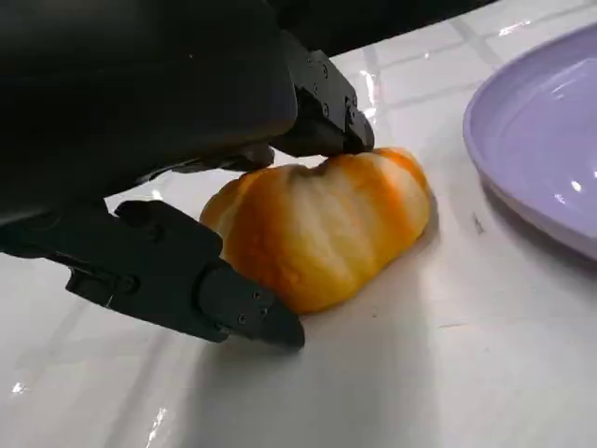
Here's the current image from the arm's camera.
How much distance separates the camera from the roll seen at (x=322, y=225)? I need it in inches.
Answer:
5.6 in.
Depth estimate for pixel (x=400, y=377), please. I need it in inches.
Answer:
4.8 in.
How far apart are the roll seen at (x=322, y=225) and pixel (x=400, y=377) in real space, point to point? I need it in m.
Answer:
0.060 m.
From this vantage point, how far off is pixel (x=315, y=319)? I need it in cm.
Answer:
15.2 cm.
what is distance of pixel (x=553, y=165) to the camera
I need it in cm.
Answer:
16.6 cm.
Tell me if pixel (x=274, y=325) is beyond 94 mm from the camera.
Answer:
Yes.
